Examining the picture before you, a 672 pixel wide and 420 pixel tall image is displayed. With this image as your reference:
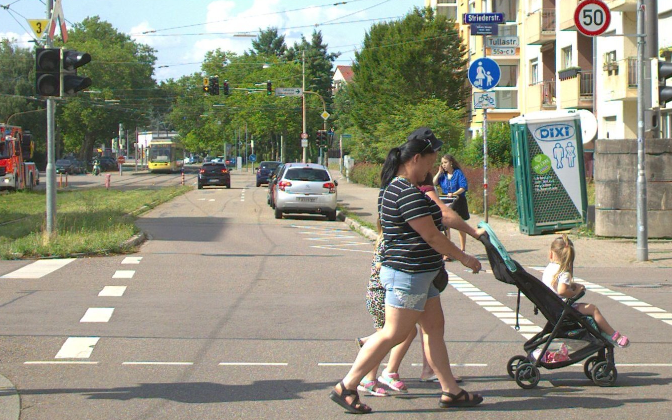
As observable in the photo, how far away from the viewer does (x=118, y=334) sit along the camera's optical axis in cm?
1465

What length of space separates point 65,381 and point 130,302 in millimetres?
6379

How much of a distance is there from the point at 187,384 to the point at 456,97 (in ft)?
227

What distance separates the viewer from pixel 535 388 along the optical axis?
11.1 m

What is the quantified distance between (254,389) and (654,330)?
528 centimetres

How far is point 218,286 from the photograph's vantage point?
66.7ft

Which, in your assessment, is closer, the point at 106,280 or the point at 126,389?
the point at 126,389

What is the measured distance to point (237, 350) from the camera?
13.5 metres

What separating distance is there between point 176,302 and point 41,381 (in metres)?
6.51

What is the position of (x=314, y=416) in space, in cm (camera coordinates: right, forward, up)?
(-12, 990, -118)

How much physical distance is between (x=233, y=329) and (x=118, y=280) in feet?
19.6

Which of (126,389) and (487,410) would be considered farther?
(126,389)

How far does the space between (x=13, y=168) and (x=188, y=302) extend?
60.2 m

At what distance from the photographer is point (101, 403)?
10.4 meters

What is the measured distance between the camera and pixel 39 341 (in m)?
14.0

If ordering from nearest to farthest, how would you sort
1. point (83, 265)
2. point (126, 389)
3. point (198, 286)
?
point (126, 389)
point (198, 286)
point (83, 265)

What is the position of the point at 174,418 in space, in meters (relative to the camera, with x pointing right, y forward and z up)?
(-0.93, 9.92, -1.19)

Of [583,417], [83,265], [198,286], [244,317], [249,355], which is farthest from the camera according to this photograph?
[83,265]

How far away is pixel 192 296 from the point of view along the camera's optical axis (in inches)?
734

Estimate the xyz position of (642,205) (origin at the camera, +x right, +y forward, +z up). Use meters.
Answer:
(5.31, 29.66, 0.08)

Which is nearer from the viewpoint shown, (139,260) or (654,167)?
(139,260)

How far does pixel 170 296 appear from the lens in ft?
61.3

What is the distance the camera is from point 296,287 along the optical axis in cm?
2049
